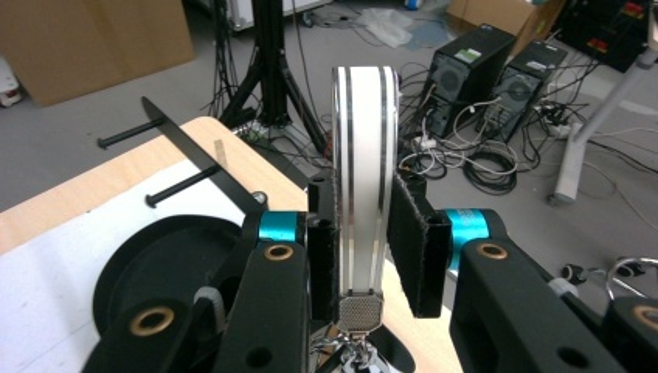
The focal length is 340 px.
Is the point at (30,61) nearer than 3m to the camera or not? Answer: Yes
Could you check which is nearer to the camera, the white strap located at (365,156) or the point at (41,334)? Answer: The white strap located at (365,156)
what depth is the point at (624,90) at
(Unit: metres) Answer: 1.17m
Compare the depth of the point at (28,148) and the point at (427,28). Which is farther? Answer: The point at (427,28)
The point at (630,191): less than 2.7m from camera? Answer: Yes
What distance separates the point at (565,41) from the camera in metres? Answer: 2.07m
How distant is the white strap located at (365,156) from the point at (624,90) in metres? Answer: 1.52m
